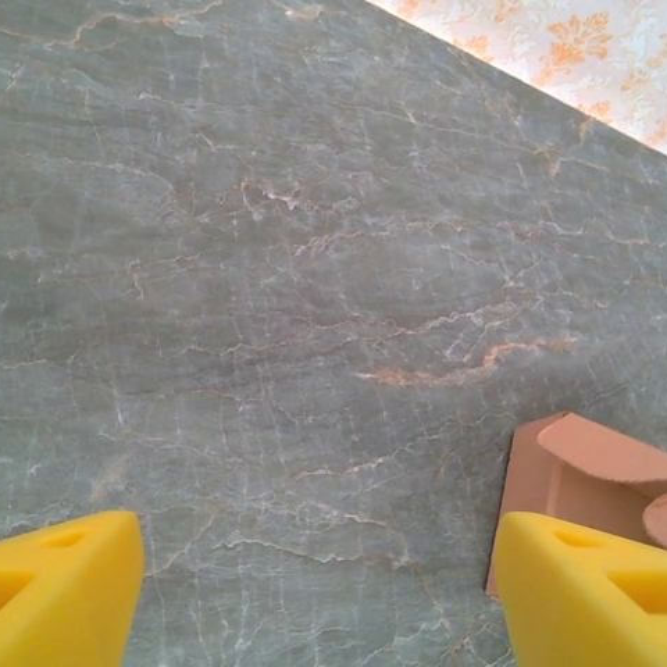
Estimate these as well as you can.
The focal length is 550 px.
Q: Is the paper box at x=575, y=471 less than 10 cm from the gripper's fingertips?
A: Nope
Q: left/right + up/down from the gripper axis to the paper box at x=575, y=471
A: Right 13.8 cm / down 12.1 cm
